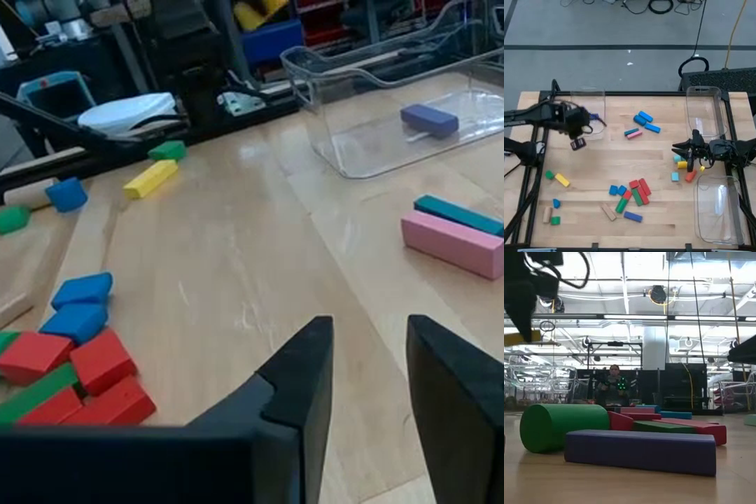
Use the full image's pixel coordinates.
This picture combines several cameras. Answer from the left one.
Query: What's the depth of point (243, 208) in this frame? A rough figure will do.
Result: From the lens, point (243, 208) is about 18 inches away.
Query: Range to the pink bar @ (455, 244)? A rough figure will do.
Result: From the lens, the pink bar @ (455, 244) is about 11 inches away.
Query: Compute the depth of point (87, 248) in camera coordinates. A rough figure will do.
Result: The distance between the lens and point (87, 248) is 19 inches.
Query: What's the spatial distance between the pink bar @ (455, 244) and point (103, 40)? A rough figure will do.
Result: The Euclidean distance from the pink bar @ (455, 244) to point (103, 40) measures 97 inches.
Query: Depth of point (103, 40) from the viewer? A rough figure will do.
Result: In camera coordinates, point (103, 40) has a depth of 92 inches.
